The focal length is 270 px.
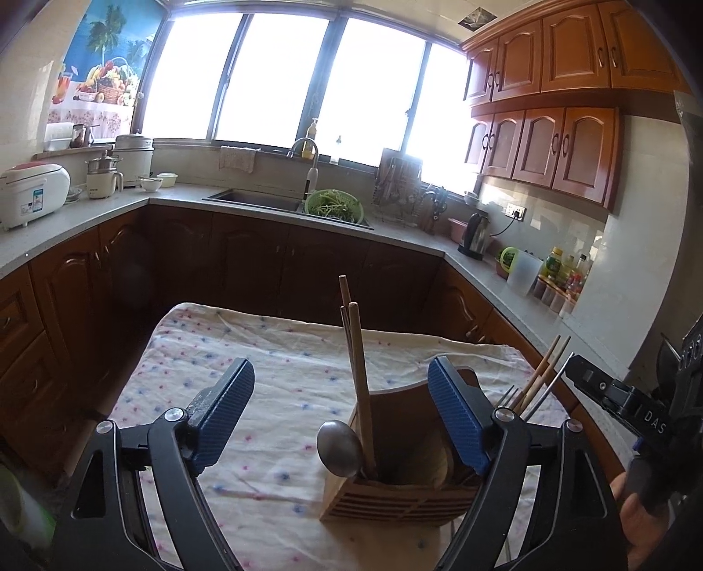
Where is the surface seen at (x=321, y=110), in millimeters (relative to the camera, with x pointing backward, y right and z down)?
(-1512, -108, -1178)

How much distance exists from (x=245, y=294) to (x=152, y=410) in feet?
3.325

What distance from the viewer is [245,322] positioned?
0.453 metres

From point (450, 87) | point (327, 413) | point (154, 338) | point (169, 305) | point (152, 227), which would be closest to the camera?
point (327, 413)

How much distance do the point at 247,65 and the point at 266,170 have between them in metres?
0.878

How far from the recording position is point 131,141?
993mm

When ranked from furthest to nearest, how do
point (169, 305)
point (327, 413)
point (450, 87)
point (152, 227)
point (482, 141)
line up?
1. point (450, 87)
2. point (482, 141)
3. point (169, 305)
4. point (152, 227)
5. point (327, 413)

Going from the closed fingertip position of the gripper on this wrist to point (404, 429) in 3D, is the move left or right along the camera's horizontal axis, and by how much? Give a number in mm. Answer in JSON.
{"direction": "right", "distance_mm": 56}

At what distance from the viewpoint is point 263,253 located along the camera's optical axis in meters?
1.160

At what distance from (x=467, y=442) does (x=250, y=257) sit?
3.902ft

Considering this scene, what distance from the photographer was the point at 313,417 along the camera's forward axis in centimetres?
32.6

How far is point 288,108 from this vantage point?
1502 millimetres

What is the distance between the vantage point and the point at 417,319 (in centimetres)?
136.2

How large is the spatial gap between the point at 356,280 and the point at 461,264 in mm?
480

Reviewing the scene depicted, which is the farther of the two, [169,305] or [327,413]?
[169,305]

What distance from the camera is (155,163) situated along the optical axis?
138.7 centimetres

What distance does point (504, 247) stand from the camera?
4.766ft

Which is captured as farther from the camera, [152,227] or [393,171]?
[393,171]

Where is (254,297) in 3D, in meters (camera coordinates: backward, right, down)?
(-1.250, -0.399, 0.043)

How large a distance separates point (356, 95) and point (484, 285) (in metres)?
1.472

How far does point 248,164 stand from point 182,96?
2.873ft

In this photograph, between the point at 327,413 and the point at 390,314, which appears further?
the point at 390,314

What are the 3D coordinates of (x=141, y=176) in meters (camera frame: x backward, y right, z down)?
(-1.118, -1.092, -0.620)

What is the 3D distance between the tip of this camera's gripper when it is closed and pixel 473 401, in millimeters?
70

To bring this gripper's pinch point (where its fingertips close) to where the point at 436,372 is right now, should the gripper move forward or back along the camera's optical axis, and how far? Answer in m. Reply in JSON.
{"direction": "back", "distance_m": 0.026}

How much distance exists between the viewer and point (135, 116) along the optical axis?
4.174ft

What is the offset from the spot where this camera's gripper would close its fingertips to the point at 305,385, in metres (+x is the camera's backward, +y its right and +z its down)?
(-0.243, -0.047, 0.106)
